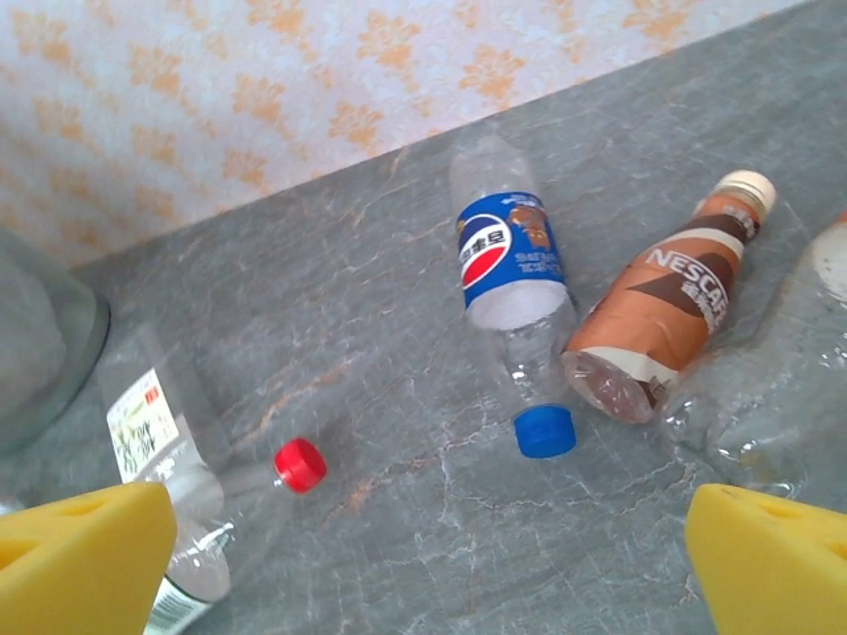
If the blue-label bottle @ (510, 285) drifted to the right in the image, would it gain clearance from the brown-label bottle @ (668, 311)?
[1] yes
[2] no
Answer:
[2]
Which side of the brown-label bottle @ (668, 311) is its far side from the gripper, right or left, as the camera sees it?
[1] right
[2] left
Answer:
[1]
